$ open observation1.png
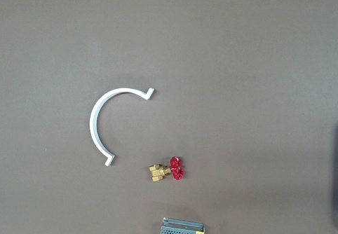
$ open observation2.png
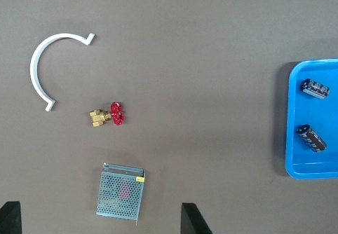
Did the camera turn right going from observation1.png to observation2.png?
yes

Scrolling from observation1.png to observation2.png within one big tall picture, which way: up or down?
down

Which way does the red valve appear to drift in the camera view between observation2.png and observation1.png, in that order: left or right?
right

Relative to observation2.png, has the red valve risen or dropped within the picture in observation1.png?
dropped

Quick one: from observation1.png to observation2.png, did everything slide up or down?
up

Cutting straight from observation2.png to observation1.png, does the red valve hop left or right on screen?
right

